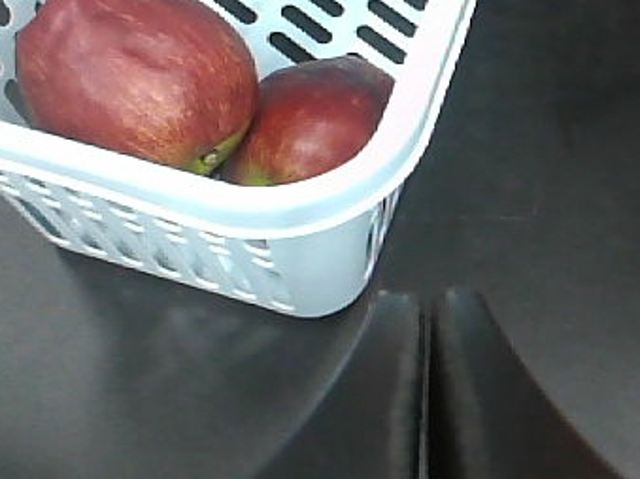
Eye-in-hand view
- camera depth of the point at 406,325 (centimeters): 10.7
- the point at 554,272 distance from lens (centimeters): 40.3
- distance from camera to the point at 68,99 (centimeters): 31.7
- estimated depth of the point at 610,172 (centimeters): 42.2
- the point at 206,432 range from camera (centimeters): 38.7
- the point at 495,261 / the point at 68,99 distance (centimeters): 19.0
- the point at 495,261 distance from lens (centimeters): 40.7
